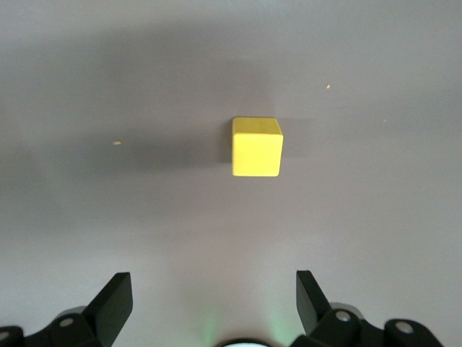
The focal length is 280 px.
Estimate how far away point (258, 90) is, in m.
0.30
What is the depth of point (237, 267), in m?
0.44
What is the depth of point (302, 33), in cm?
26.8
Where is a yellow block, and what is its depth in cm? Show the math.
Location: (257, 135)
Opposite edges: (232, 146), (281, 146)
Span in pixels = 281 - 232 = 49 px
Real span ≈ 4.7 cm
Depth = focal length × real span / span in pixels = 280 × 4.7 / 49 = 26.9 cm
